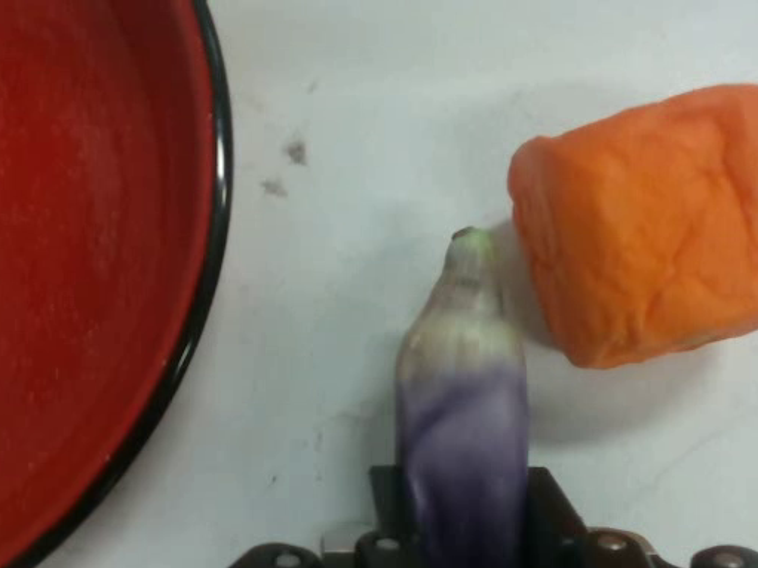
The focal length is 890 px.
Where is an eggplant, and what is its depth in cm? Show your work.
Position in the image: (469, 447)
Endpoints: (397, 447), (527, 440)
Span in pixels = √((527 - 397)² + (447 - 440)²) = 130 px
True span ≈ 2.4 cm
Distance from the camera = focal length · true span / span in pixels = 890 · 2.4 / 130 = 16.4 cm
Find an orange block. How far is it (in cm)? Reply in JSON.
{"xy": [656, 223], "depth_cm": 16.3}
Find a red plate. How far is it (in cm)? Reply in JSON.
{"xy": [0, 297], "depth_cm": 23.6}
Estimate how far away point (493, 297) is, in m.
0.172
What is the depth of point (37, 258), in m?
0.237
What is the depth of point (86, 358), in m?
0.231
